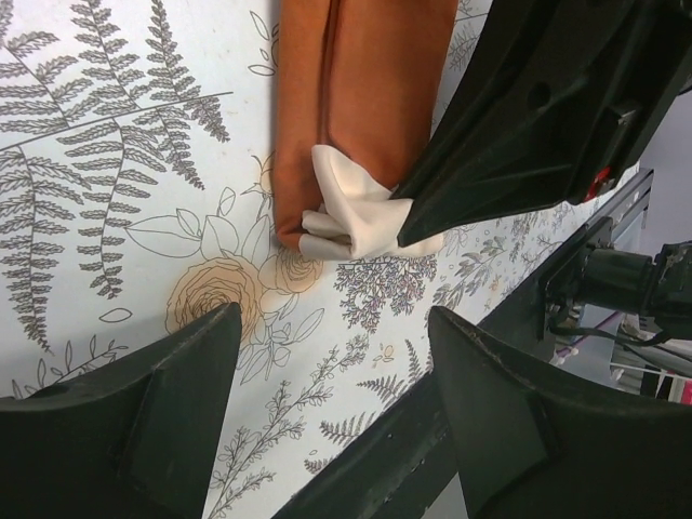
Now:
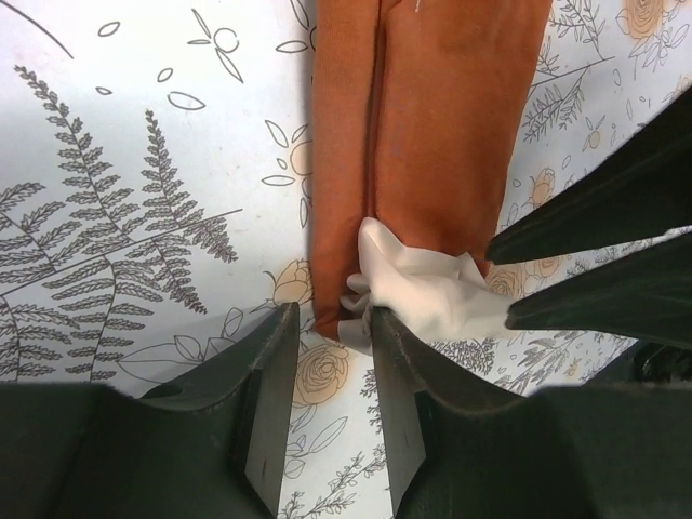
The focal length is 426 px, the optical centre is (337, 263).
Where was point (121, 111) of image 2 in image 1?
out of view
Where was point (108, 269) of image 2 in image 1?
[117, 133]
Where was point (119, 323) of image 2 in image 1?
[127, 189]
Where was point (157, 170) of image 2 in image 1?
[159, 41]
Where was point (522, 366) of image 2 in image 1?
[458, 276]
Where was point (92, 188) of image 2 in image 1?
[102, 48]
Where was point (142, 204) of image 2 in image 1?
[147, 73]
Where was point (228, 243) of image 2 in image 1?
[222, 123]
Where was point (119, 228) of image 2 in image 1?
[127, 93]
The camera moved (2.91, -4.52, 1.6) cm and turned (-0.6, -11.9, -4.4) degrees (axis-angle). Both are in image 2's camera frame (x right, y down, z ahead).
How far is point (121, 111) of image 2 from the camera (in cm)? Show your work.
Same point in image 1: out of view, so can't triangulate
Depth by eye ≈ 10.9 cm
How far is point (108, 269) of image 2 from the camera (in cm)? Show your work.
Same point in image 1: (117, 133)
Lens distortion: small
Without the rotation = (117, 133) rotated by (0.6, 11.9, 4.4) degrees = (229, 126)
Disparity in y = 126 − 269 = -143 px
Pixels from centre = 126 − 263 = -137 px
Depth = (focal length × move down − pixels from centre × move ahead) / disparity = (426 × (-4.52) − (-137) × 1.6) / (-143) = (-1925.52 − (-219.2)) / (-143) = -1706.32 / (-143) = 11.9 cm
